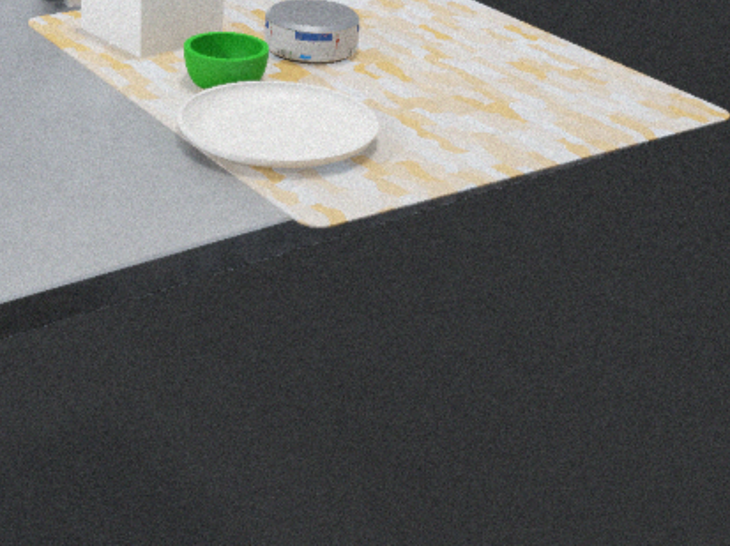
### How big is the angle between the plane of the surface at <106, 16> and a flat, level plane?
~90 deg

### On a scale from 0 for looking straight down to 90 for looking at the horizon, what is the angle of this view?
~61 deg

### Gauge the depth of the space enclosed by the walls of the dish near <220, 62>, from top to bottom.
~0.03 m

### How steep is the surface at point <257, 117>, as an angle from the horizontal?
~0 deg

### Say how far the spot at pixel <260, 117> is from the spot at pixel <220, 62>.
~0.07 m

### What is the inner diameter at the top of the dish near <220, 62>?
~0.06 m

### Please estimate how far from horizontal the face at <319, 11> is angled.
~0 deg

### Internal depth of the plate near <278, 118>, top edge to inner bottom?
~0.01 m

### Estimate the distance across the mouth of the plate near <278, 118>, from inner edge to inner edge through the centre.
~0.15 m

